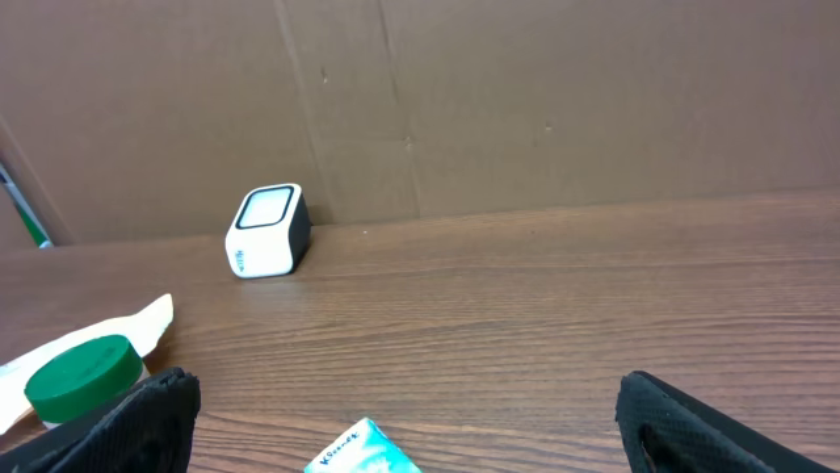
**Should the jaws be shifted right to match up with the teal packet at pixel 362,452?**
no

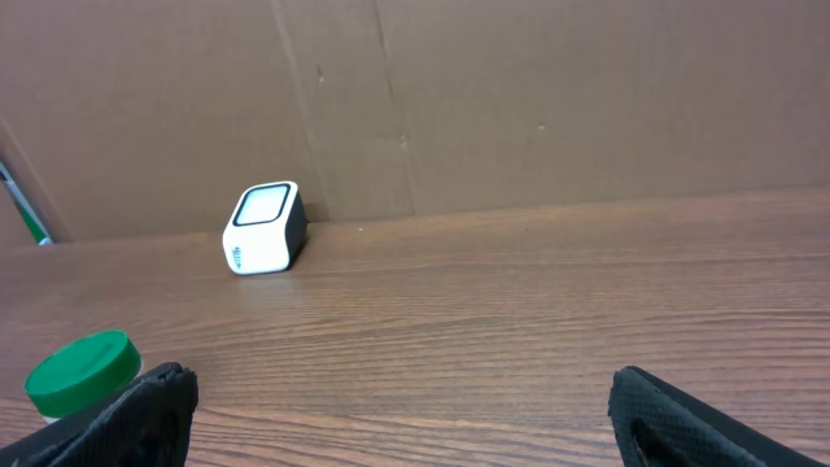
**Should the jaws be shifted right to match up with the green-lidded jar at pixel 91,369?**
no

